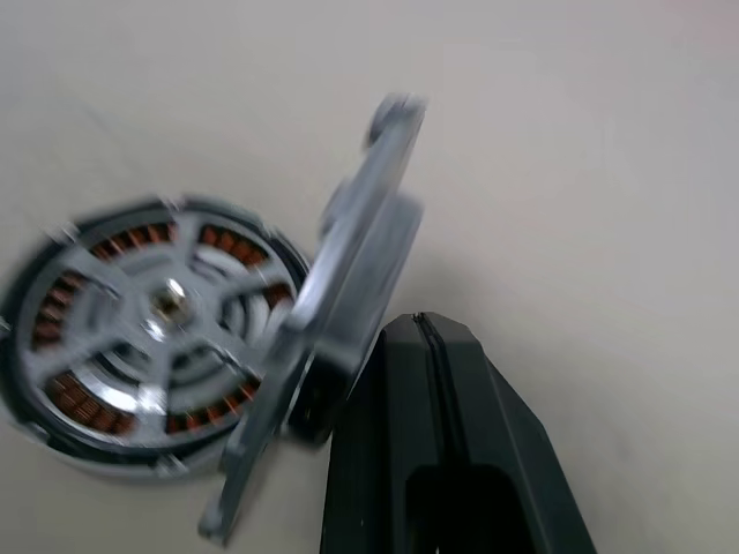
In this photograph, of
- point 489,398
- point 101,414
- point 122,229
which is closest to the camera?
point 489,398

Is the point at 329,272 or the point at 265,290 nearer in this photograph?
the point at 329,272

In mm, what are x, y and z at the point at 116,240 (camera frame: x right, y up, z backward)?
(-82, 12, -150)

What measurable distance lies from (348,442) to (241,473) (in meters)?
0.02

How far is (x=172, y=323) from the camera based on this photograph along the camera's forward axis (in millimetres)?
138

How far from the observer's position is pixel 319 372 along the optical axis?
0.07m

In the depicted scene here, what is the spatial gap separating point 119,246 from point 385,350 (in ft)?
0.38

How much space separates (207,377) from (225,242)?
1.90 inches

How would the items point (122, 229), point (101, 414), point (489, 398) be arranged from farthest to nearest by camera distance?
point (122, 229) > point (101, 414) > point (489, 398)

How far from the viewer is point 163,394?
127 mm

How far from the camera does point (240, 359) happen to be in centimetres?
13.8

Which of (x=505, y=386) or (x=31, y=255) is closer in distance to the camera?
(x=505, y=386)

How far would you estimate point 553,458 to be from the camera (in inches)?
2.43

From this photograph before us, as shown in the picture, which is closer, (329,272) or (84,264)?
(329,272)

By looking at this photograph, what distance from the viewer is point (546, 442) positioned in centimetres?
6.3

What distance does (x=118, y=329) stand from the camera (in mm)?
134

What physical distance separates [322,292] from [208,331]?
0.08 m

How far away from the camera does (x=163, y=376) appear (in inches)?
5.07

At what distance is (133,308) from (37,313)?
26 millimetres

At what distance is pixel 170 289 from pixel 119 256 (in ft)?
0.07

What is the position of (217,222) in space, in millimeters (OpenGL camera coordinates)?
(-52, 20, -161)

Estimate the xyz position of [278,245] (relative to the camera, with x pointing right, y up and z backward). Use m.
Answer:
(-0.030, 0.011, -0.162)

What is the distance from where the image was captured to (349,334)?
2.94 inches
